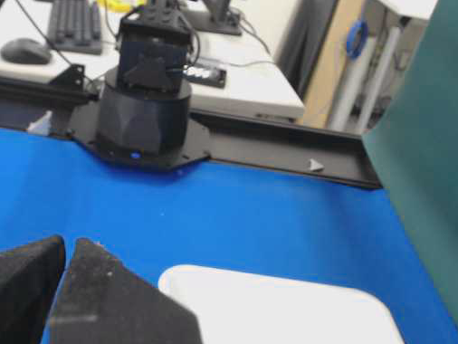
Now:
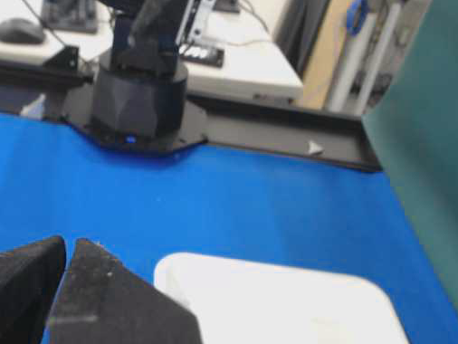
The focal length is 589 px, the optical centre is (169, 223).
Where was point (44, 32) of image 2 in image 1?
[51, 52]
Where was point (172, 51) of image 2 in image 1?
[179, 67]
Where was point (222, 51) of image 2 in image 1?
[224, 71]
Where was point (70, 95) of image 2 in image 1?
[75, 112]
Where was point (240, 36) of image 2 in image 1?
[242, 58]
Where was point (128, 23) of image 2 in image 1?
[135, 43]
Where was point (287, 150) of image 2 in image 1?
[288, 167]
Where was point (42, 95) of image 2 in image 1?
[49, 112]
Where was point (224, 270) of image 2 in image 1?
[227, 281]
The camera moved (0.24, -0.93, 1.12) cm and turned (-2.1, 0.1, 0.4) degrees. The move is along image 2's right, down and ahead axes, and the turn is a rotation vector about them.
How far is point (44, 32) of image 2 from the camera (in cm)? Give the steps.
Match in image 1: (51, 52)
Lens distortion: small
Without the rotation = (51, 52) rotated by (2.1, -0.1, -0.4) degrees = (47, 29)
Parallax in x = 47 − 44 = 3 px, too small to triangulate
Estimated depth ≈ 112.9 cm
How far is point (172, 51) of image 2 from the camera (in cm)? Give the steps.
Match in image 1: (179, 67)
Lens distortion: small
Without the rotation = (179, 67) rotated by (2.1, -0.1, -0.4) degrees = (177, 44)
Parallax in y = 44 − 51 = -7 px, too small to triangulate
Estimated depth ≈ 68.8 cm
